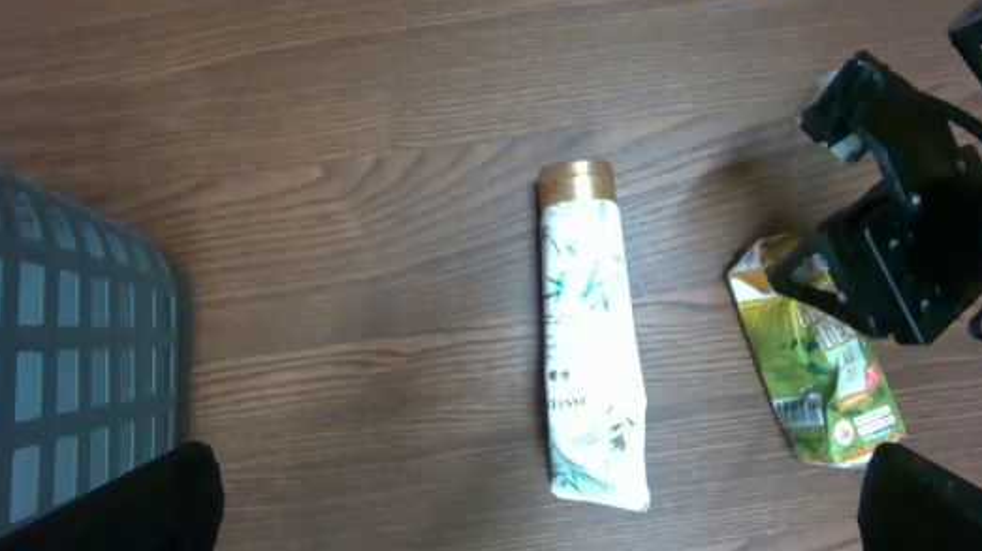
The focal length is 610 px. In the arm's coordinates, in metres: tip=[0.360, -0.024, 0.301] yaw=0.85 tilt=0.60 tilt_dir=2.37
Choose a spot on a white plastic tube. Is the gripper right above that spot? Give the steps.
White plastic tube: pixel (591, 354)
Where the gripper would land: (512, 381)
Offset right in the picture ≈ 0.047 m
Offset up in the picture ≈ 0.018 m
Picture right, in the arm's axes = (cos(yaw), sin(yaw)) = (cos(0.85), sin(0.85)) = (0.660, 0.751)
Picture up, in the arm's axes = (-sin(yaw), cos(yaw)) = (-0.751, 0.660)
Move = offset right * picture right + offset up * picture up = 0.047 * (0.660, 0.751) + 0.018 * (-0.751, 0.660) = (0.018, 0.047) m
Goal = tip + move = (0.360, -0.024) + (0.018, 0.047) = (0.378, 0.023) m
Distance to move = sqrt(0.018^2 + 0.047^2) = 0.050 m
Lined up (within 0.02 m)? 0.050 >= 0.02, so no
